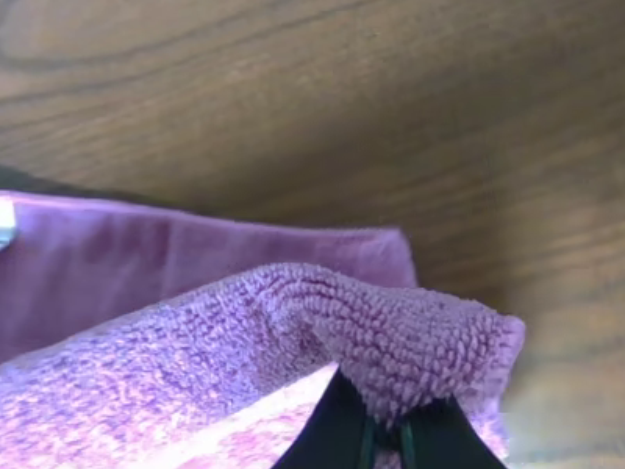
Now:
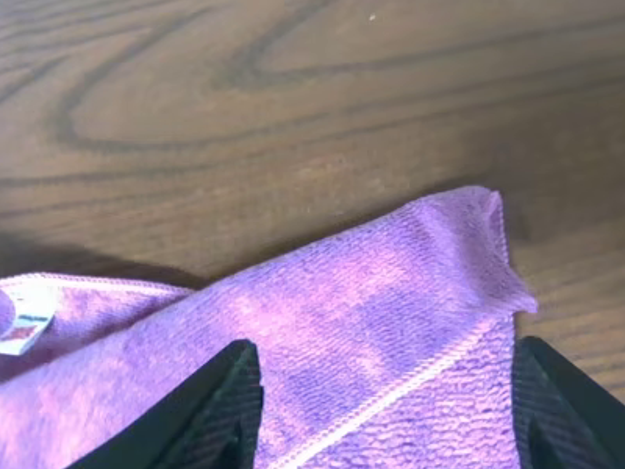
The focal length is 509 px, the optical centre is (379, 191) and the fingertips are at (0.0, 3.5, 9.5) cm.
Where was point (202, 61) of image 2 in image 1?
out of view
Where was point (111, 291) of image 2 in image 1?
[70, 209]
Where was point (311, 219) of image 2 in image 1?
[240, 126]
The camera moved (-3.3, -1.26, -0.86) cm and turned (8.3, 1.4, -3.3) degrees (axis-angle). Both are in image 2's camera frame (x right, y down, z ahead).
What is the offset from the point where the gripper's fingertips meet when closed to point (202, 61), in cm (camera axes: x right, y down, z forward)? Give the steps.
Match in image 1: out of view, so can't triangulate
Depth ~ 25.7 cm
Right of the camera = (x - centre x) * depth / focal length = (202 - 379) * 25.7 / 509 = -8.9 cm
Down from the camera = (y - centre y) * depth / focal length = (61 - 191) * 25.7 / 509 = -6.6 cm
Offset = (right, down, depth) - fingertips = (-8.9, -6.6, 25.7) - (0.0, 3.5, 9.5) = (-8.9, -10.1, 16.2) cm
Between the fingers? no
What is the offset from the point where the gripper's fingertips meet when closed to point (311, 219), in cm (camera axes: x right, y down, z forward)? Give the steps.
Match in image 1: (240, 126)
Lens distortion: small
Corrected for the turn = (240, 126) rotated by (-8.3, -1.4, 3.3) degrees = (230, 192)
Parallax in x = 230 - 311 = -81 px
Pixels from centre = 230 - 379 = -149 px
Depth = (focal length * move right - pixels from centre * move ahead) / parallax = (509 * (-3.3) - (-149) * (-0.86)) / (-81) = (-1679.7 - 128.14) / (-81) = -1807.84 / (-81) = 22.3 cm
Right of the camera = (x - centre x) * depth / focal length = (311 - 379) * 22.3 / 509 = -3.0 cm
Down from the camera = (y - centre y) * depth / focal length = (219 - 191) * 22.3 / 509 = 1.2 cm
Offset = (right, down, depth) - fingertips = (-3.0, 1.2, 22.3) - (0.0, 3.5, 9.5) = (-3.0, -2.3, 12.8) cm
Between the fingers? no
